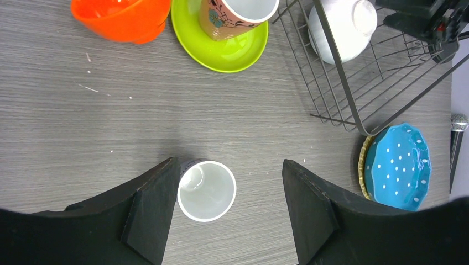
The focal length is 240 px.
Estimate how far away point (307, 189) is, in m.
0.099
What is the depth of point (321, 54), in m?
0.409
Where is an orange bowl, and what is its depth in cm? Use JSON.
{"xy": [126, 20], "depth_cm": 23.4}
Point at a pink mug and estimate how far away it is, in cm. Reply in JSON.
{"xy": [230, 16], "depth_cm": 26.2}
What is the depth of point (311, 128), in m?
0.442
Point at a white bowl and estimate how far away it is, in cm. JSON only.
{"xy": [350, 14], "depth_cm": 36.4}
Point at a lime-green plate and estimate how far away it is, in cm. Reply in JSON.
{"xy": [228, 55], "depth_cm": 36.4}
